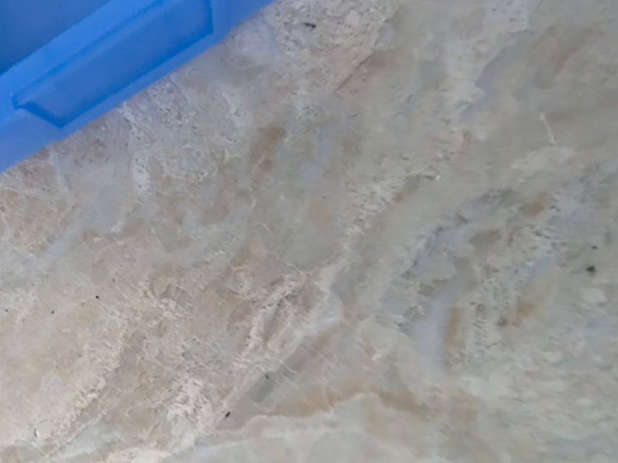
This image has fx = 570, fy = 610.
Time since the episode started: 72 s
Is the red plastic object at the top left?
The plastic object at the top left is blue, not red.

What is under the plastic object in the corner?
A marbled stone-look surface

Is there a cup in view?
No, there is no cup in view.

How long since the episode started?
72 s

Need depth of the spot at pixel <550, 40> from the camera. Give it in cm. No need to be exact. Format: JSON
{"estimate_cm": 23}

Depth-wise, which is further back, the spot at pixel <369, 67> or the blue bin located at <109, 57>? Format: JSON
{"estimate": "spot at pixel <369, 67>"}

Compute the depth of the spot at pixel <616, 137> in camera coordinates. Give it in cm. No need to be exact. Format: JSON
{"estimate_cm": 23}

